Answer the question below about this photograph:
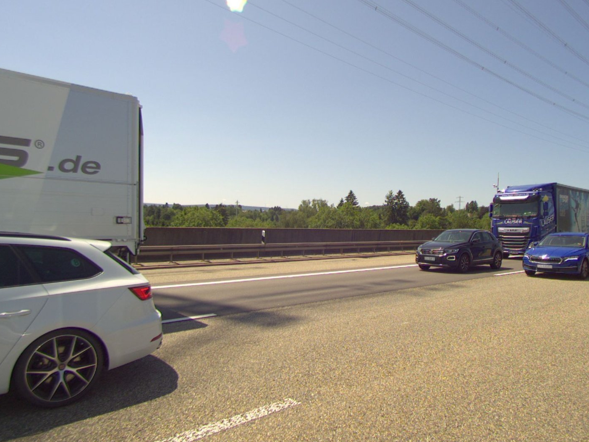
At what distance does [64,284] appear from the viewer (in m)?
3.63

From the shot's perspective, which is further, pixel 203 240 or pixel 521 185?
pixel 521 185

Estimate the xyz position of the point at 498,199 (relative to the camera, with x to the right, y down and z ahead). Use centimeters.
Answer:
(1085, -108, 2184)

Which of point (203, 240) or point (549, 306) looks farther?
point (203, 240)

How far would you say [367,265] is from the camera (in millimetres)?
16642

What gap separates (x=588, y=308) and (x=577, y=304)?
51 centimetres

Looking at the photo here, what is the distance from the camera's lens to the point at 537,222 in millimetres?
20268

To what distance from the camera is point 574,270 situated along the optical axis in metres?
12.7

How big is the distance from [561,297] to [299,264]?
9674 mm

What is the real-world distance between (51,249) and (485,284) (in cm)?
1069

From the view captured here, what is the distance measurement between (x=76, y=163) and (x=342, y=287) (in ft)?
21.5

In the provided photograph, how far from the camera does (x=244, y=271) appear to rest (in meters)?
14.2

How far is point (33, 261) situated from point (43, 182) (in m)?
3.59

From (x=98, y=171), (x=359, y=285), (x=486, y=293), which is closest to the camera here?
(x=98, y=171)

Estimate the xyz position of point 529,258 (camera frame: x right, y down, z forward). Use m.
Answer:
(7.83, 1.19, 13.69)

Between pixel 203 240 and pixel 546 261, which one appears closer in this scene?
pixel 546 261

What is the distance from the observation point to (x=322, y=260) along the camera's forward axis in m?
19.0

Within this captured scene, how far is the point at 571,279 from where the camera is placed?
495 inches

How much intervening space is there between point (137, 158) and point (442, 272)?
35.3ft

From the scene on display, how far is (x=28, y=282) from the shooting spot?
3449 mm

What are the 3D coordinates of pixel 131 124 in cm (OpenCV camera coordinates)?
(-280, -159, 729)

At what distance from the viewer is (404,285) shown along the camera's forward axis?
35.6 ft

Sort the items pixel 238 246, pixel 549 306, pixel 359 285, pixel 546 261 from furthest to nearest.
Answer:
pixel 238 246 > pixel 546 261 > pixel 359 285 > pixel 549 306
